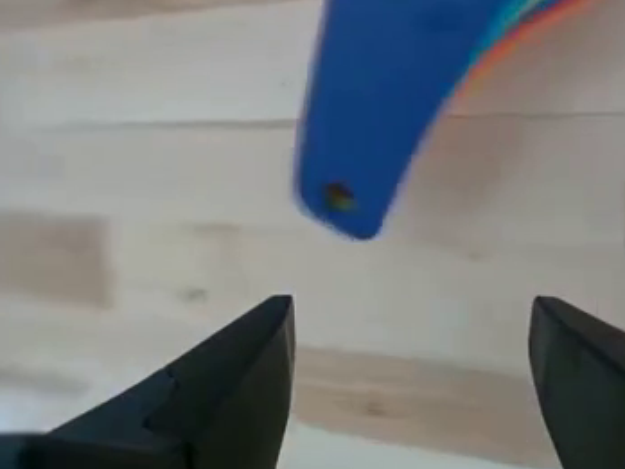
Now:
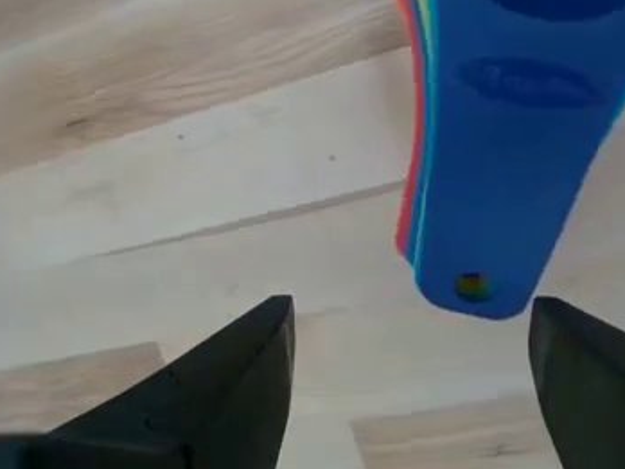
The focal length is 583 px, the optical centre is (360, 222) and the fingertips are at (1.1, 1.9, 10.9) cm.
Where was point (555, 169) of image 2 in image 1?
[414, 91]
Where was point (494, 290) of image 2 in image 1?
[357, 206]
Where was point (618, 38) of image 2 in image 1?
out of view
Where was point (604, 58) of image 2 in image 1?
out of view
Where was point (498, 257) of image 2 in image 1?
[360, 170]
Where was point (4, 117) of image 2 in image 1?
out of view
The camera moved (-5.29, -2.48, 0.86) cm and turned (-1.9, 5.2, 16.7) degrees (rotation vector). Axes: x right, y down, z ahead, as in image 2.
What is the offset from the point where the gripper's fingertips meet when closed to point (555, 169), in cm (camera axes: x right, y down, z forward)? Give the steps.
Match in image 1: (414, 91)
Lens distortion: small
Without the rotation = (414, 91) rotated by (1.9, -5.2, -16.7) degrees = (319, 69)
Shift in x = 319 − 555 = -236 px
Pixels from centre = 319 − 360 = -41 px
Depth = (focal length × move right − pixels from centre × move ahead) / shift = (583 × (-5.29) − (-41) × 0.86) / (-236) = (-3084.07 − (-35.26)) / (-236) = -3048.81 / (-236) = 12.9 cm
Right of the camera = (x − centre x) × depth / focal length = (555 − 360) × 12.9 / 583 = 4.3 cm
Down from the camera = (y − centre y) × depth / focal length = (169 − 222) × 12.9 / 583 = -1.2 cm
From the fingertips = (right, down, depth) − fingertips = (4.3, -1.2, 12.9) − (1.1, 1.9, 10.9) = (3.2, -3.1, 2.0) cm
Between the fingers? no
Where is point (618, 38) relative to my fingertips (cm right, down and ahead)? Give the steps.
Match in image 1: out of view, so can't triangulate
Depth by eye ≈ 10.4 cm
Right of the camera = (x − centre x) × depth / focal length = (618 − 360) × 10.4 / 583 = 4.6 cm
Down from the camera = (y − centre y) × depth / focal length = (38 − 222) × 10.4 / 583 = -3.3 cm
From the fingertips = (right, down, depth) − fingertips = (4.6, -3.3, 10.4) − (1.1, 1.9, 10.9) = (3.5, -5.2, -0.5) cm
Between the fingers? no
